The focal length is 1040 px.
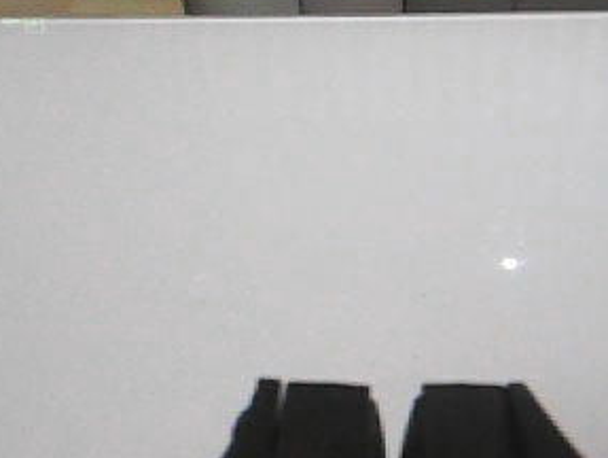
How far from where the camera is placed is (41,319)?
0.55 metres

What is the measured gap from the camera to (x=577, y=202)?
618 millimetres

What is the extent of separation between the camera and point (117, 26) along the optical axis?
853 mm

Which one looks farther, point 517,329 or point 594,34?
point 594,34

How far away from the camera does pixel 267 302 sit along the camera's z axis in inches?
21.86

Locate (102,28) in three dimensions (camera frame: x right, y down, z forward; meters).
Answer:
(-0.160, -0.161, 0.850)

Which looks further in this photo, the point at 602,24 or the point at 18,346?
the point at 602,24

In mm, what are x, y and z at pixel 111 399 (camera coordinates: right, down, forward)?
(-90, 80, 502)

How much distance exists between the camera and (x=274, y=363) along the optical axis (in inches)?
20.25

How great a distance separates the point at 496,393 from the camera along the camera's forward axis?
11.4cm

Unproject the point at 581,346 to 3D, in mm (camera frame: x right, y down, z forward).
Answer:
(138, 59, 509)

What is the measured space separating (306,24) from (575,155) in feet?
0.92

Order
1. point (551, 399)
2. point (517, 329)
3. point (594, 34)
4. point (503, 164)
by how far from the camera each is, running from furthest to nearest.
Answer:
point (594, 34), point (503, 164), point (517, 329), point (551, 399)

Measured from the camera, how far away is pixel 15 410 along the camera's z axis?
1.638 feet

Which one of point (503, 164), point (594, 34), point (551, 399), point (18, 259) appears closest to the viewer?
point (551, 399)

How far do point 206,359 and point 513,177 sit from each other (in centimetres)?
24.0

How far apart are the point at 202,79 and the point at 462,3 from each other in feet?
1.50

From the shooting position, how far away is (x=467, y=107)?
725 millimetres

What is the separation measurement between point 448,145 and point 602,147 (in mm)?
102

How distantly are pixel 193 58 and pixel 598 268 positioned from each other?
376mm

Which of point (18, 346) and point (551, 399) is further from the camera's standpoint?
point (18, 346)

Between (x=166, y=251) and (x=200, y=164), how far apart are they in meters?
0.10

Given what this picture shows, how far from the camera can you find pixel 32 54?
81.5 centimetres
